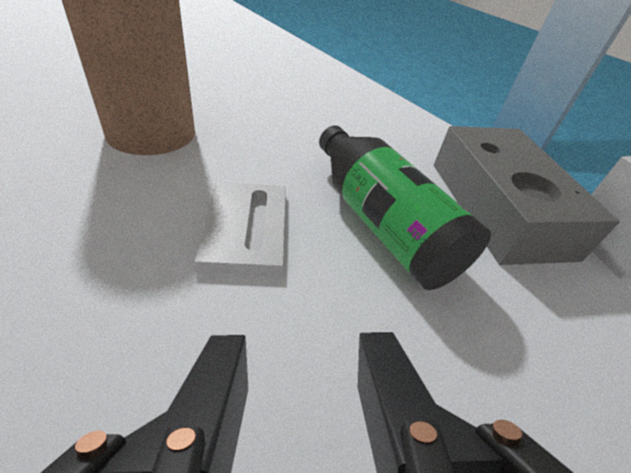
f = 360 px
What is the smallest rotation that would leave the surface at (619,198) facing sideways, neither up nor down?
0 deg
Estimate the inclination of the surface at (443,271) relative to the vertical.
0 deg
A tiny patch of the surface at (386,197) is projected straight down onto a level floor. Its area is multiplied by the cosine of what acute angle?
52 deg
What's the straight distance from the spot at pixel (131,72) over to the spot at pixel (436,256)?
29.9 cm
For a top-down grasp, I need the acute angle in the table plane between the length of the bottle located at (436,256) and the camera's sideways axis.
61 deg
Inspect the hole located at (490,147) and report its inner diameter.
2.0 cm
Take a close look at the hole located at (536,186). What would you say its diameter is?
4.4 cm
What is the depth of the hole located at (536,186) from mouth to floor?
1.1 cm
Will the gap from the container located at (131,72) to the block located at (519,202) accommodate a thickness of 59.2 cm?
nope
